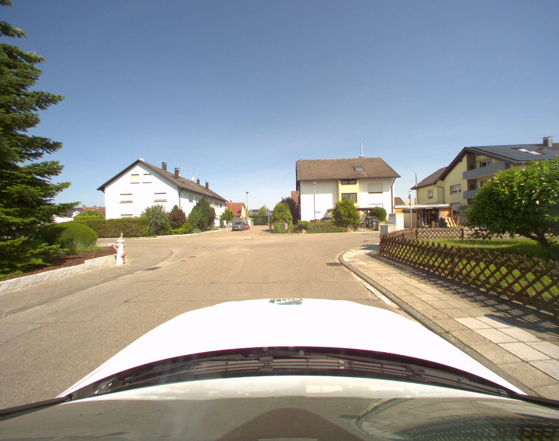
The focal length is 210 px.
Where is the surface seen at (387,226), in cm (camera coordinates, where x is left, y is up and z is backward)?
(-436, -28, -873)

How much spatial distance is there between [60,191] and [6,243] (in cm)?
280

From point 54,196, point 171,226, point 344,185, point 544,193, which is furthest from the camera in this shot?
point 344,185

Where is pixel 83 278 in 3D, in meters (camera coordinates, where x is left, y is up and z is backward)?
(5.67, -1.67, -5.92)

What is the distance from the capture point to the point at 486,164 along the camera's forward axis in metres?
29.9

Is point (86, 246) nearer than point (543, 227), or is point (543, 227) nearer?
point (543, 227)

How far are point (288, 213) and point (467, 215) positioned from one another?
2323 cm

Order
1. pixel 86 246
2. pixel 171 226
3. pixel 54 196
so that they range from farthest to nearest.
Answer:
1. pixel 171 226
2. pixel 86 246
3. pixel 54 196

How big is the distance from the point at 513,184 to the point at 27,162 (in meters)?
12.8

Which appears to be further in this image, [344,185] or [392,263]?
[344,185]

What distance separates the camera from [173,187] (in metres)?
28.7

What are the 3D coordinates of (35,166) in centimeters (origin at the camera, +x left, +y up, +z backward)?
(656, 138, -554)

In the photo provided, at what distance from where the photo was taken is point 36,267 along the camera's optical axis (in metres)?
6.34

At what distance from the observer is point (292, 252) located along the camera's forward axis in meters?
9.40

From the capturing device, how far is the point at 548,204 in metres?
5.09

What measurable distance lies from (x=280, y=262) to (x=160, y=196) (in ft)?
90.2

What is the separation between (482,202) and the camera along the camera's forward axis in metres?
6.11

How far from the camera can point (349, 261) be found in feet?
24.0

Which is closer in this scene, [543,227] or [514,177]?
[514,177]

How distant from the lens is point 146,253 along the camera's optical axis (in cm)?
1045

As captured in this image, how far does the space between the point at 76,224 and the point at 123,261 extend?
5638 mm

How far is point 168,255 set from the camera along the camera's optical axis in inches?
385

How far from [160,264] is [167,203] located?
23.9 meters
